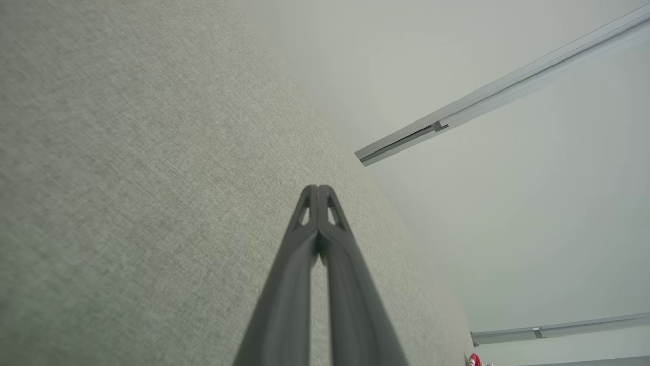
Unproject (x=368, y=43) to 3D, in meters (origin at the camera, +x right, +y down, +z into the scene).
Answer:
(0.099, -0.303, 0.580)

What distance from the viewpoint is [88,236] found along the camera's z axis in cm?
11.1

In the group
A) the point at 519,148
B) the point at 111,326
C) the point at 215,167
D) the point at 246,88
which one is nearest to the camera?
the point at 111,326

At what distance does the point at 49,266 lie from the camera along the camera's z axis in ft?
0.321

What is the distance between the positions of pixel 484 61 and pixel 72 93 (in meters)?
0.693

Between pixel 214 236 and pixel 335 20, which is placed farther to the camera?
pixel 335 20

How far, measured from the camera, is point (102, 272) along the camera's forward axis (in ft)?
0.363

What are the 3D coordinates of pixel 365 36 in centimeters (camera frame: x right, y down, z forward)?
(9.1, -31.6, 57.1)

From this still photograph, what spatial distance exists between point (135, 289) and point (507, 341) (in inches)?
59.34

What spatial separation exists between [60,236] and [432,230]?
91.4cm

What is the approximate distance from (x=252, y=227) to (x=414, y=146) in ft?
2.039

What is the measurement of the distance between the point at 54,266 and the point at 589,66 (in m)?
0.865

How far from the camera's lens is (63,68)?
0.127 meters

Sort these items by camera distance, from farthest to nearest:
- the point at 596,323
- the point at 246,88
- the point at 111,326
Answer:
the point at 596,323 > the point at 246,88 > the point at 111,326

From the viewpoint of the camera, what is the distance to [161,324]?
12.0 cm

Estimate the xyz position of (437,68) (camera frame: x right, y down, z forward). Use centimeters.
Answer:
(26.3, -24.9, 58.6)

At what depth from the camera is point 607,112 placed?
0.563 meters

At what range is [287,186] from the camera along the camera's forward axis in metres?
0.232

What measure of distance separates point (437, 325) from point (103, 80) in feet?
1.624

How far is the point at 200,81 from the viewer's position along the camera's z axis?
201 mm

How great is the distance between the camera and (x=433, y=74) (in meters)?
0.595

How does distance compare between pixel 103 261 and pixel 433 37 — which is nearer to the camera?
pixel 103 261

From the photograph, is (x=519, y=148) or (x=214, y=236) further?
(x=519, y=148)
